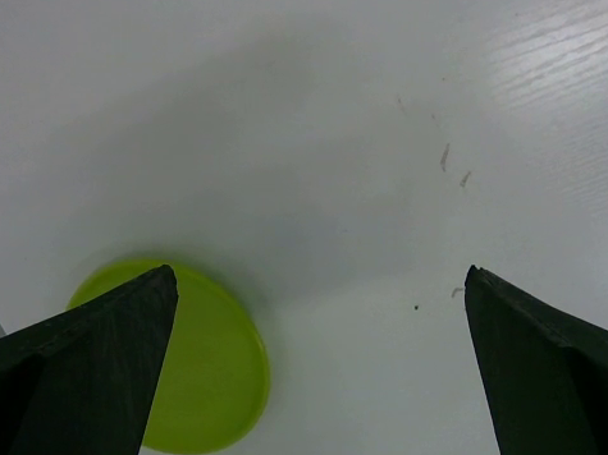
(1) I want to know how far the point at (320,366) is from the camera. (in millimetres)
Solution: 339
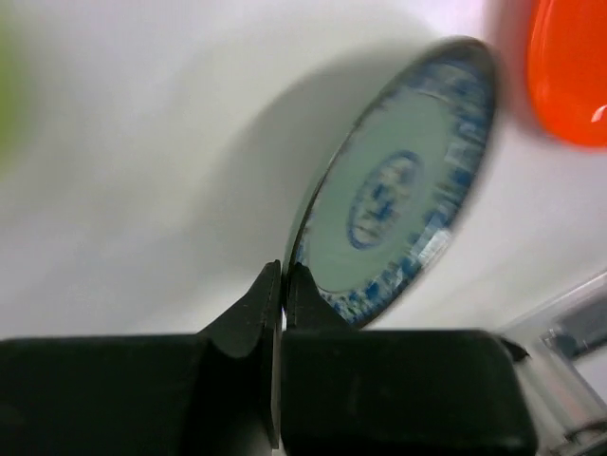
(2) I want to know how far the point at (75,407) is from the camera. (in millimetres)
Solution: 31
